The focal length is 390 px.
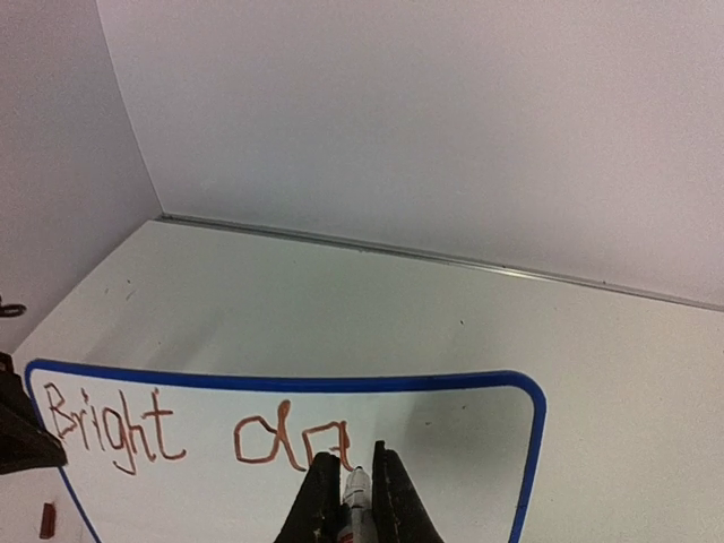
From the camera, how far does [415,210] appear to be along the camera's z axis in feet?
1.765

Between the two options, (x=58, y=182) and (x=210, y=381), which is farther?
(x=58, y=182)

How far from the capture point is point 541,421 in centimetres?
15.8

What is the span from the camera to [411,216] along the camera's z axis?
21.50 inches

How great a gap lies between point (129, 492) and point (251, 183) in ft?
1.704

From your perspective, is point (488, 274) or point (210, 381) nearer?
point (210, 381)

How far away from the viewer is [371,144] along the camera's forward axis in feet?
1.627

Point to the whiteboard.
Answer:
[453, 453]

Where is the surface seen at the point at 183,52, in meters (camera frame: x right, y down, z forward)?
(-0.263, -0.342, 0.496)

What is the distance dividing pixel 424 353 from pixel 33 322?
2.095ft

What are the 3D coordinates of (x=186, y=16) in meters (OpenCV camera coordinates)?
(-0.247, -0.379, 0.451)

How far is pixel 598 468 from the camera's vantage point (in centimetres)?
28.1

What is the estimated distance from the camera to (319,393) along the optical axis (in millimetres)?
166

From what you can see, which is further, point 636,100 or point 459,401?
point 636,100

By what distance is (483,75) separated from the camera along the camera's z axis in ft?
1.247

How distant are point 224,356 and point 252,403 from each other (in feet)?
0.962

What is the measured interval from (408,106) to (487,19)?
0.145 metres

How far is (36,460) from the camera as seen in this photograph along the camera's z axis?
7.26 inches

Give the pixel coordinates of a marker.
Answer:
(355, 500)
